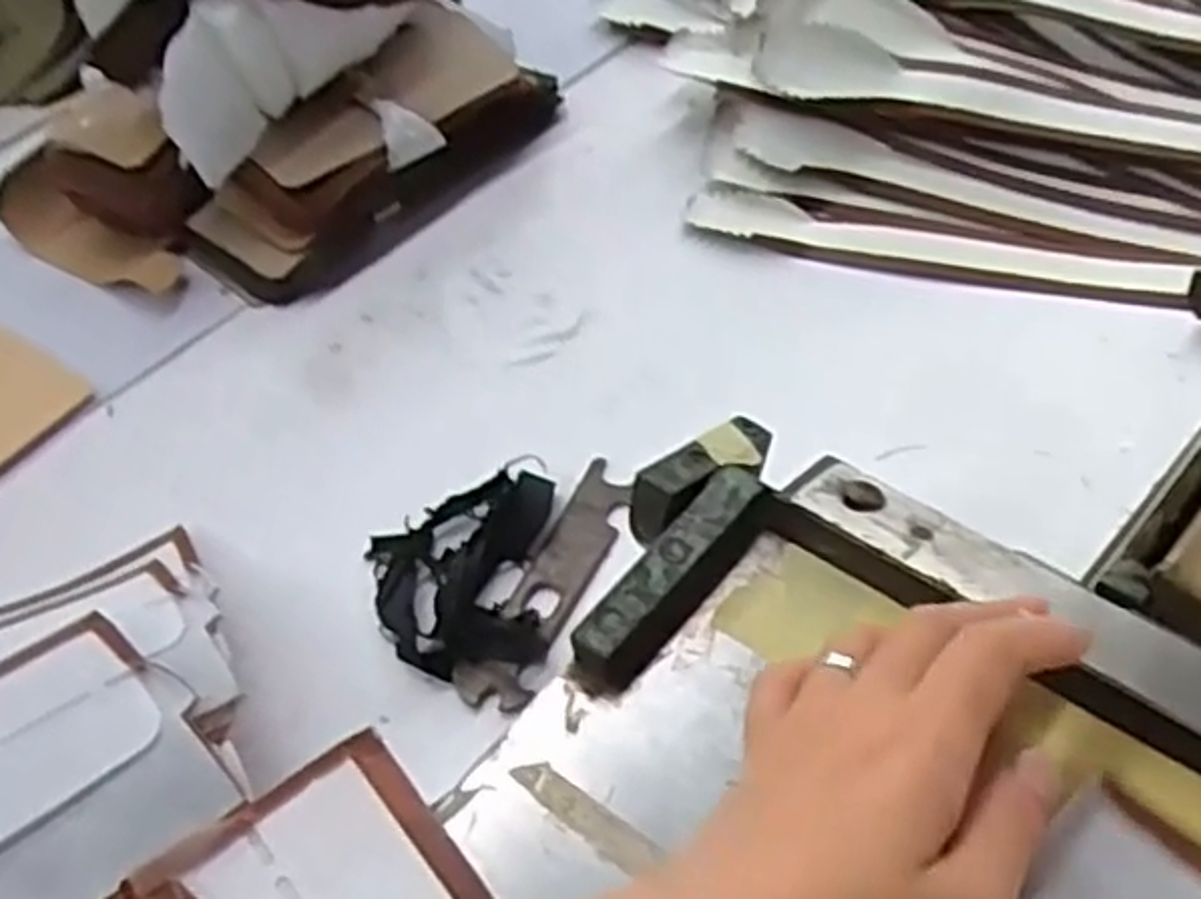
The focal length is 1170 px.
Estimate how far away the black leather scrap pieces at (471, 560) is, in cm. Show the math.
Edges: (452, 495), (451, 681)
Real size: about 8.1 cm
Size in pixels = sqrt((452 - 451)^2 + (681 - 495)^2) = 186 px
Depth = focal length * real size / size in pixels = 1170 * 8.1 / 186 = 51.0 cm
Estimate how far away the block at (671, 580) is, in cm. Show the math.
Edges: (760, 480), (580, 682)
Real size: about 8.3 cm
Size in pixels = sqrt((760 - 580)^2 + (682 - 480)^2) = 271 px
Depth = focal length * real size / size in pixels = 1170 * 8.3 / 271 = 35.8 cm
